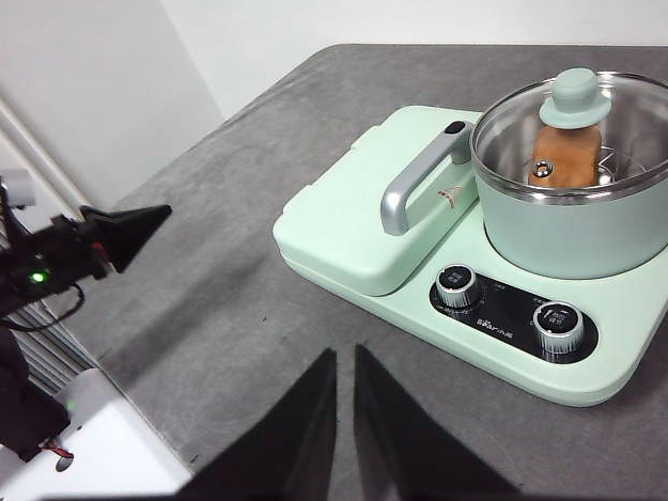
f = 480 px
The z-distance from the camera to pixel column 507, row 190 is 357 millimeters.
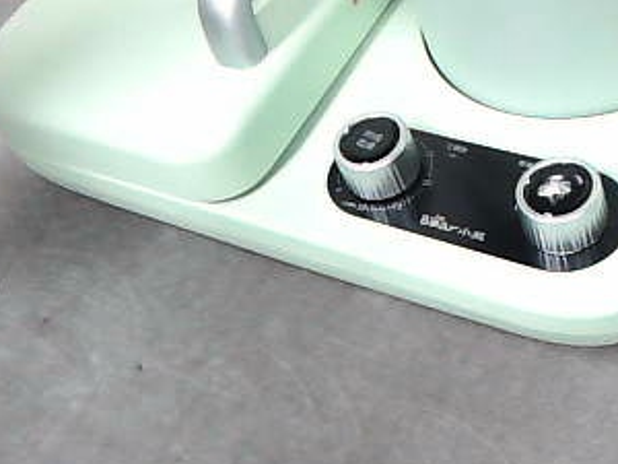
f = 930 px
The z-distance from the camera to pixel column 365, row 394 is 400 millimeters.
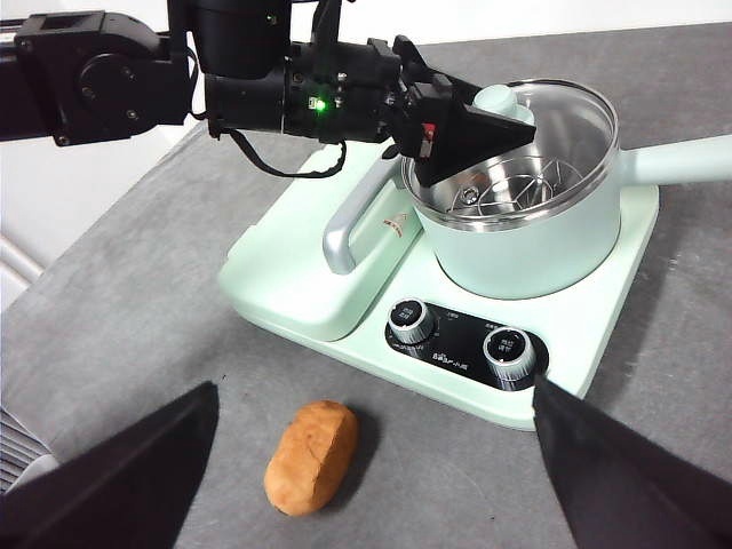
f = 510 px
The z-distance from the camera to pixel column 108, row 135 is 296 millimeters.
